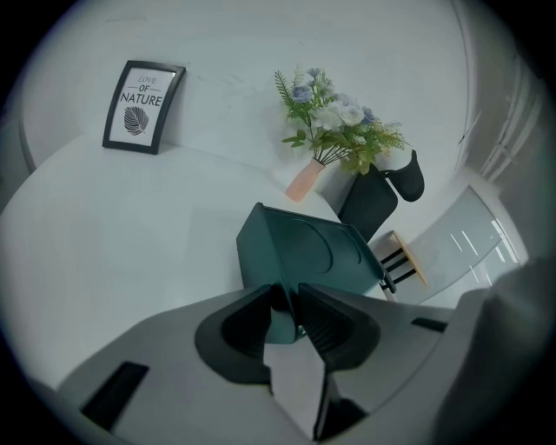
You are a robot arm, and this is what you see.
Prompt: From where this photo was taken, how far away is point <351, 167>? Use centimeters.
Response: 29.3

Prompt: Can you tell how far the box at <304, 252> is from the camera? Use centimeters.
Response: 13.9

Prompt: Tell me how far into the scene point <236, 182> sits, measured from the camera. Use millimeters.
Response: 297

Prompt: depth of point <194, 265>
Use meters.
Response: 0.140

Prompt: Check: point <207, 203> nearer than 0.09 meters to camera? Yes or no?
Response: no

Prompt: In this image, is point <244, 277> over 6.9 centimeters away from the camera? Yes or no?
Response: yes

